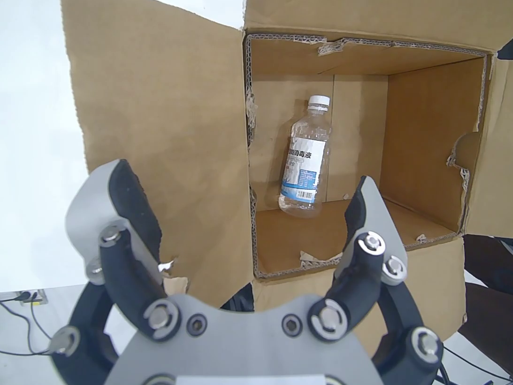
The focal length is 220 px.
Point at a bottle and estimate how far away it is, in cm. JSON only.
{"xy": [300, 198], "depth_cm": 32.5}
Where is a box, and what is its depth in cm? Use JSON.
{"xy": [396, 15], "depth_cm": 18.1}
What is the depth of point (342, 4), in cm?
16.7
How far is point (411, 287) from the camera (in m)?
0.26
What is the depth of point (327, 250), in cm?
26.7
